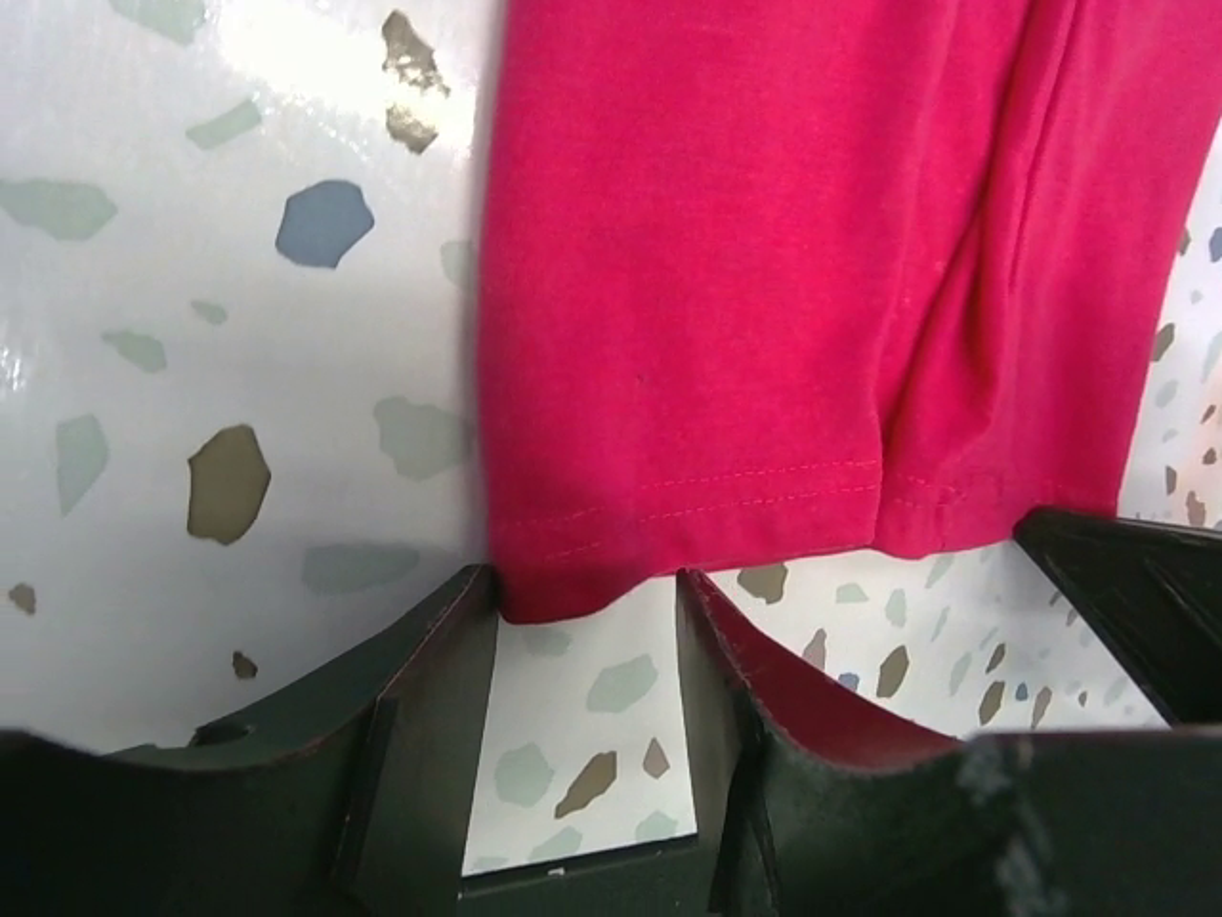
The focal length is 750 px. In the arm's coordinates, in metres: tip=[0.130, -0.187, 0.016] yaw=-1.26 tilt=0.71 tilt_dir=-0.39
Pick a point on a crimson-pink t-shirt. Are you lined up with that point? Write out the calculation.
Crimson-pink t-shirt: pixel (825, 262)
Spot straight below the gripper: (571, 578)
Offset right in the image ≈ 0.067 m
Offset up in the image ≈ 0.061 m
Image right, in the arm's axes = (cos(yaw), sin(yaw)) = (cos(-1.26), sin(-1.26)) = (0.306, -0.952)
Image up, in the arm's axes = (-sin(yaw), cos(yaw)) = (0.952, 0.306)
Move = offset right · image right + offset up · image up = 0.067 · (0.306, -0.952) + 0.061 · (0.952, 0.306) = (0.079, -0.045) m
Goal = tip + move = (0.130, -0.187) + (0.079, -0.045) = (0.209, -0.232) m
Length of the move = √(0.079² + (-0.045)²) = 0.091 m
Lined up (within 0.02 m)? 0.091 ≥ 0.02, so no
